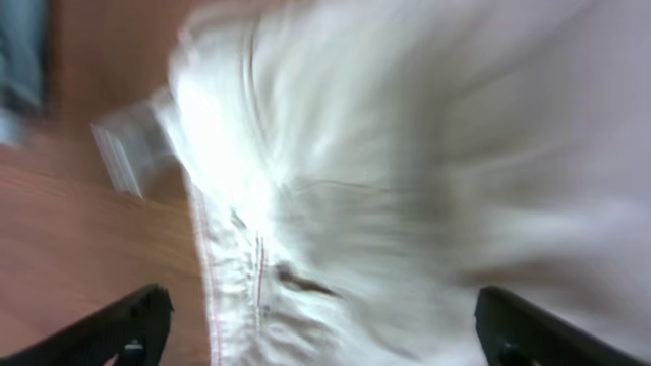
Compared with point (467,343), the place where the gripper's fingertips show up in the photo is higher.
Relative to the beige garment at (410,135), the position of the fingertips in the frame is lower.
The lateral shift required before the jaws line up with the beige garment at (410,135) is 52 mm right.
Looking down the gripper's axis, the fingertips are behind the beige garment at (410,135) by 120 mm.
